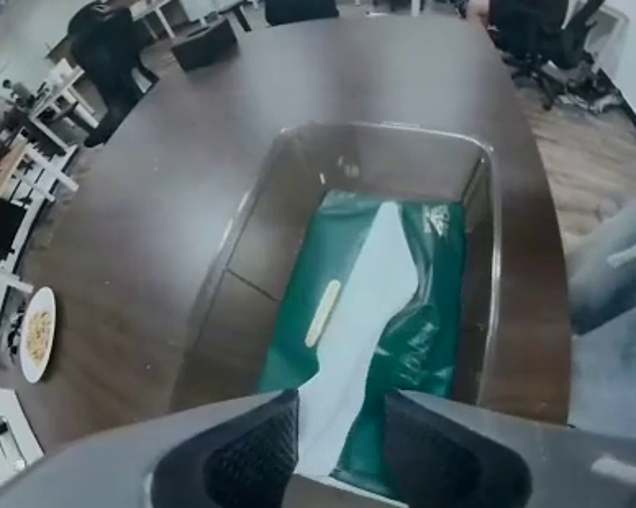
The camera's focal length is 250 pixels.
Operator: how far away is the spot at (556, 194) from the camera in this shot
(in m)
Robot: 0.956 metres
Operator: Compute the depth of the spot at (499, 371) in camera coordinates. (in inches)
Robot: 5.8 inches
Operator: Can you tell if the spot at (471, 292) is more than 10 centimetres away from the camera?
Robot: yes
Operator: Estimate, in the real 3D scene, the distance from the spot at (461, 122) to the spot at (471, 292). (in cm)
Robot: 21.6 centimetres
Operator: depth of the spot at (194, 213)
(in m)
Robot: 0.291 metres
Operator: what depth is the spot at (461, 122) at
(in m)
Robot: 0.255 metres
